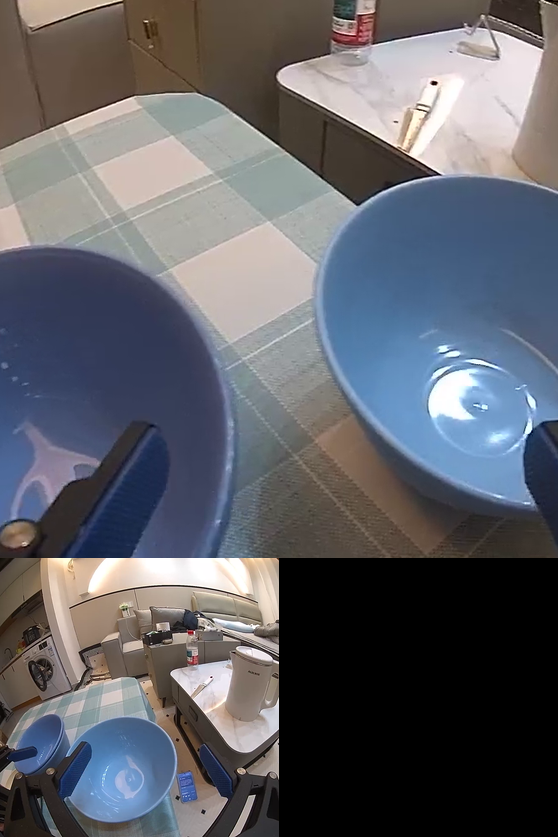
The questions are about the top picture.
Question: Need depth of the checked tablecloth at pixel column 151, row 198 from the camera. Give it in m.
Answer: 0.374

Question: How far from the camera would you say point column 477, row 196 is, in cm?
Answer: 23.7

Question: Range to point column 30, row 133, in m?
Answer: 1.238

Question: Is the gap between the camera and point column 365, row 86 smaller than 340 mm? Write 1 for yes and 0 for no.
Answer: 0

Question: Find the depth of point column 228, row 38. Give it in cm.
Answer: 74.4

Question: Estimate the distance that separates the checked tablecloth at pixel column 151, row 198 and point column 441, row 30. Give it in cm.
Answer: 87.1

